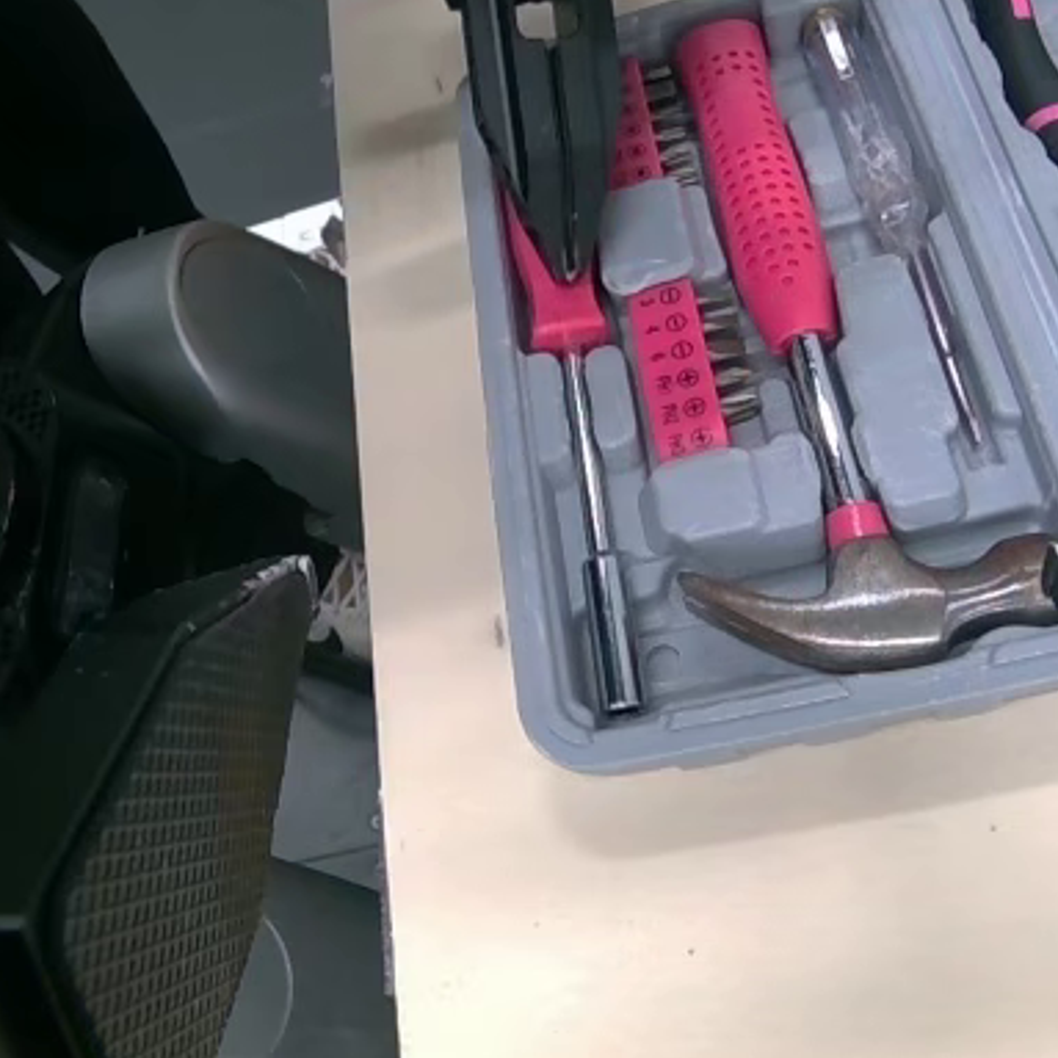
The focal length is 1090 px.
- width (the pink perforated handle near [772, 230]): 2.0 centimetres
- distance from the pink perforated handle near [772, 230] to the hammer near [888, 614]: 9.4 centimetres
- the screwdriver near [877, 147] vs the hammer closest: the hammer
